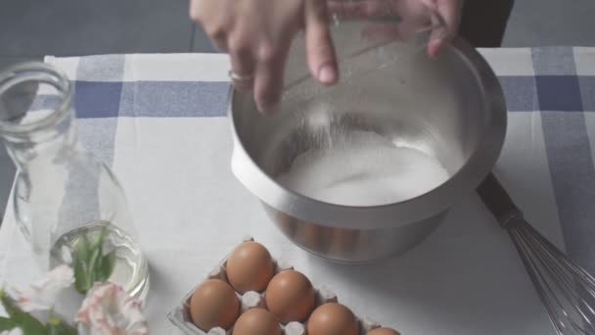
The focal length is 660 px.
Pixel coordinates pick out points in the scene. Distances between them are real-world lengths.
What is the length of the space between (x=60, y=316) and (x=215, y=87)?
1.32 ft

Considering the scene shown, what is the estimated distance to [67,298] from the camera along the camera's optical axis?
492mm

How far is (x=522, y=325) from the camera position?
0.60 meters

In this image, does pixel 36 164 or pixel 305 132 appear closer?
pixel 36 164

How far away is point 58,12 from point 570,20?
114 cm

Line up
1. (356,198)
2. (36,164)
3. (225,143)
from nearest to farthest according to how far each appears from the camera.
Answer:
1. (36,164)
2. (356,198)
3. (225,143)

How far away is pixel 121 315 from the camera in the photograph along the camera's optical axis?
0.42 meters

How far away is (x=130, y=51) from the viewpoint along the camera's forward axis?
1400 mm

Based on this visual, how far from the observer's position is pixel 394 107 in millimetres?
714

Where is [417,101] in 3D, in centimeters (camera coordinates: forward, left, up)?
(70, -13, 7)

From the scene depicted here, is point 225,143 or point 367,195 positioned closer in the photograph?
point 367,195

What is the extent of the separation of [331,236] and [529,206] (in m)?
0.25

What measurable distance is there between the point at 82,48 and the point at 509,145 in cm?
101

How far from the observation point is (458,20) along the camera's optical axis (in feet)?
1.96

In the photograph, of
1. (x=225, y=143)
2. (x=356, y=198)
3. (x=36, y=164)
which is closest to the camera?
(x=36, y=164)

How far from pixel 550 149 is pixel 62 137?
1.67 feet

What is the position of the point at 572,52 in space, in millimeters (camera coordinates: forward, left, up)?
(804, -337, 141)

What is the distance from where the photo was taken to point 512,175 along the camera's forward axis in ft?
2.31

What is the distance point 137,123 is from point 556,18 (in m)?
1.08

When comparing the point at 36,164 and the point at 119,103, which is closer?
the point at 36,164

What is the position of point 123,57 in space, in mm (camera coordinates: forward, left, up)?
(807, 213, 135)

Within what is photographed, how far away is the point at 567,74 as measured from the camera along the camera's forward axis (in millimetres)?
785

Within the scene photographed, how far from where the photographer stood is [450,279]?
630 mm
